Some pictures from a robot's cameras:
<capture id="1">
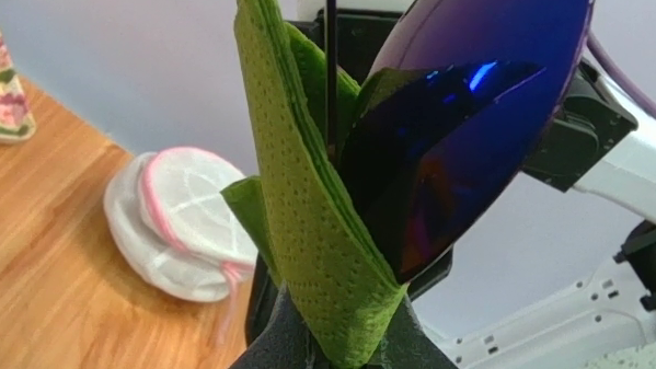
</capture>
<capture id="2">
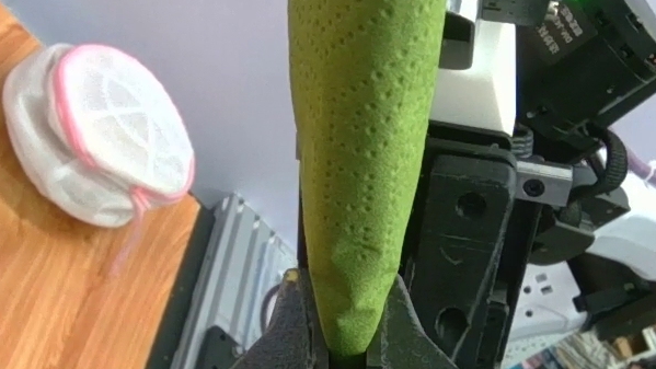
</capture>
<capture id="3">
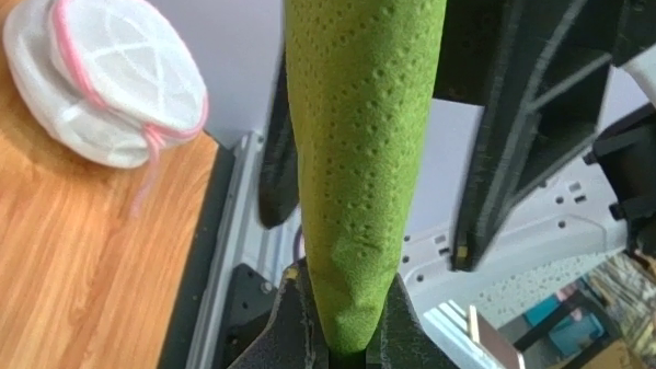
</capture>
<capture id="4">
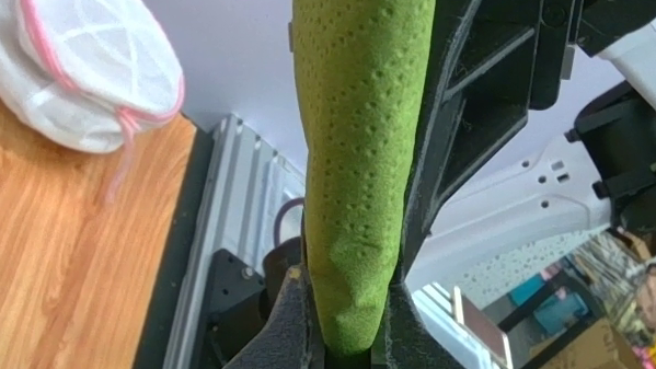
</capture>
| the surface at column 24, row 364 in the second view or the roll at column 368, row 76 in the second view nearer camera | the roll at column 368, row 76 in the second view |
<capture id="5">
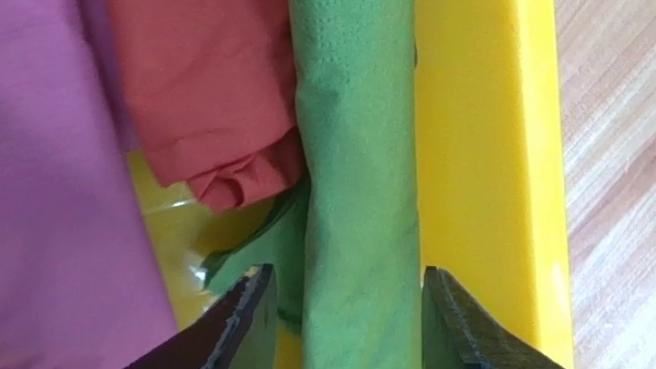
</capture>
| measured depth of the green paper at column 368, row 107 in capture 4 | 0.089 meters |
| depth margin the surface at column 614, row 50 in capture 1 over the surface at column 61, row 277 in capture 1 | 0.130 meters |
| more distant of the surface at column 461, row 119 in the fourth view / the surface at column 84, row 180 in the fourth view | the surface at column 84, row 180 in the fourth view |
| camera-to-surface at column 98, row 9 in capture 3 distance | 0.582 meters |
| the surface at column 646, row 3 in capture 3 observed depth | 0.275 meters |
